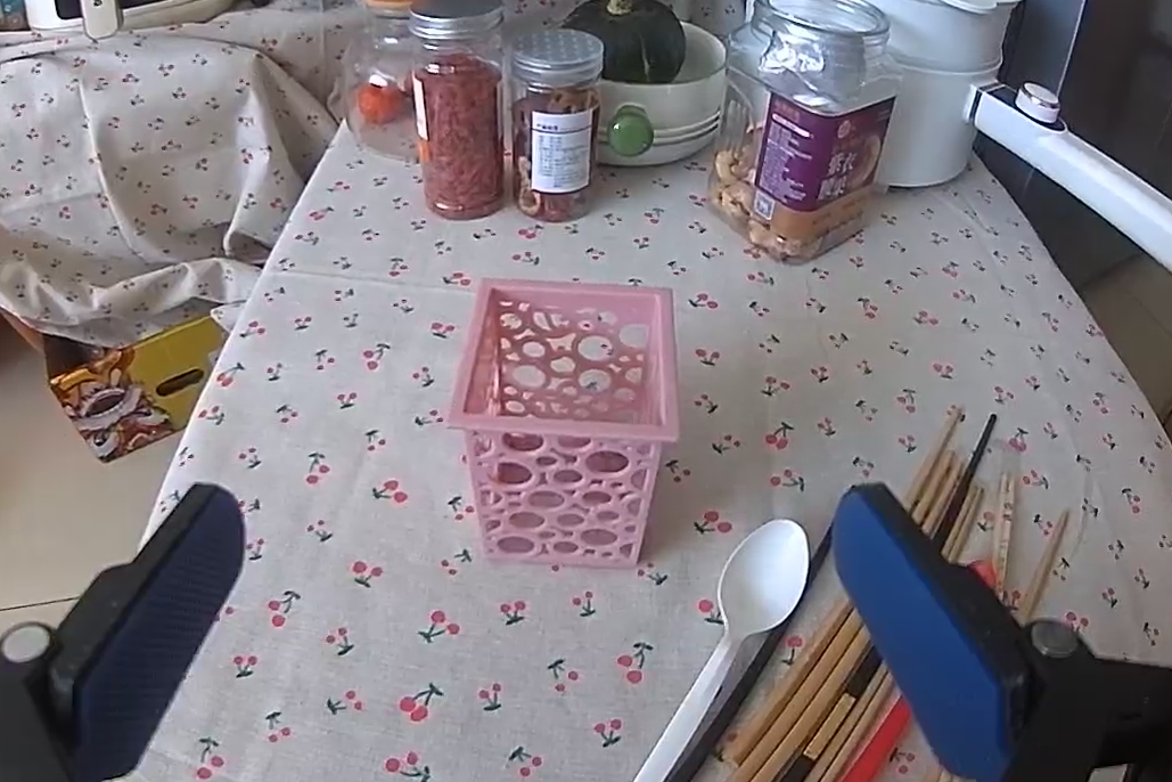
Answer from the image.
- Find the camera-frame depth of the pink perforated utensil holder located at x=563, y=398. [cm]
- 31.3 centimeters.
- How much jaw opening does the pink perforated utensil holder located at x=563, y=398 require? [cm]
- 7.5 centimeters.
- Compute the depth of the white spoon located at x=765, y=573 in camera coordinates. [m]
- 0.274 meters.
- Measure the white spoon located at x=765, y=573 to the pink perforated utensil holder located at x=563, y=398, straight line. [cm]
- 12.1 centimeters.
